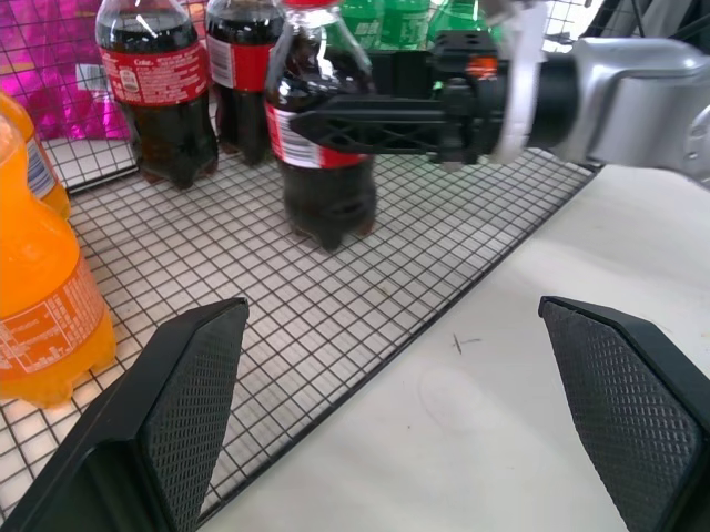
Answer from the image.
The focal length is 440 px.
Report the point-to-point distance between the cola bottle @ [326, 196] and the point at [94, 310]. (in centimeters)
around 13.9 cm
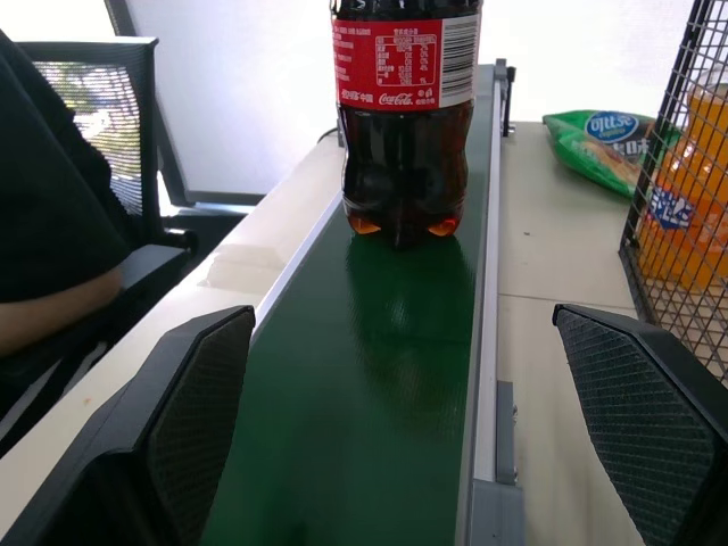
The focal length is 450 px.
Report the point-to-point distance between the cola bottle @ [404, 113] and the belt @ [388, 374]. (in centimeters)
around 10.4 cm
